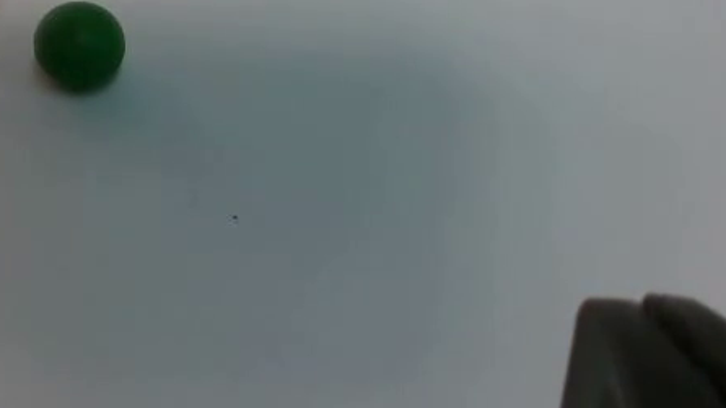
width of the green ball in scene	4.3 centimeters
